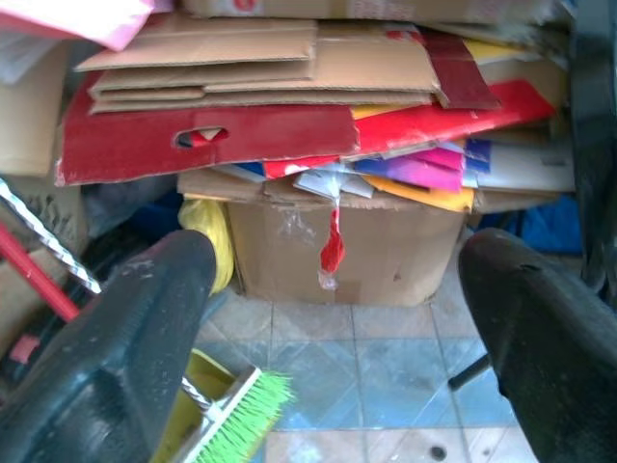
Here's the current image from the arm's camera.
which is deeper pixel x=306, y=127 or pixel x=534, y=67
Pixel x=534, y=67 lies farther out.
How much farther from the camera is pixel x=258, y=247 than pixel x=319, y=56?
I'd say 0.368 meters.
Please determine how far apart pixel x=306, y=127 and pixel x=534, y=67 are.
0.299 meters
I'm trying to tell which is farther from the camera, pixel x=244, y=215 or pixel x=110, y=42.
Pixel x=244, y=215 is more distant.
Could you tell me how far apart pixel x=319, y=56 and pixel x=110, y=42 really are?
My estimate is 0.219 meters.
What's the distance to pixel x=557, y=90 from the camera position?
Looks like 0.442 meters.
